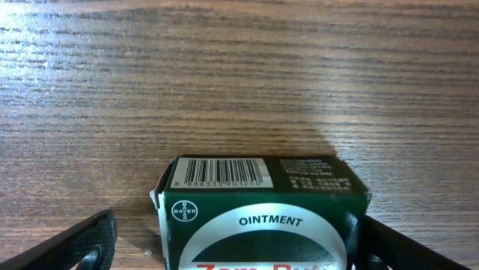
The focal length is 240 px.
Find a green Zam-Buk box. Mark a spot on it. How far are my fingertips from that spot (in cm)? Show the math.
Where the fingertips would meet: pixel (236, 223), depth ~ 9.5 cm
Green Zam-Buk box: pixel (265, 213), depth ~ 7.2 cm
Ahead = object depth - fingertip depth = 7.2 - 9.5 = -2.3 cm
Right of the fingertips ~ 0.9 cm
Down from the fingertips ~ -1.2 cm
Total distance = sqrt(ahead**2 + right**2 + down**2) = sqrt((-2.3)**2 + 0.9**2 + (-1.2)**2) = 2.7 cm
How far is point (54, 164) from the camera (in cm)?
8.8
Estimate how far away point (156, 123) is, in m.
0.086
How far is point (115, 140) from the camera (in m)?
0.087
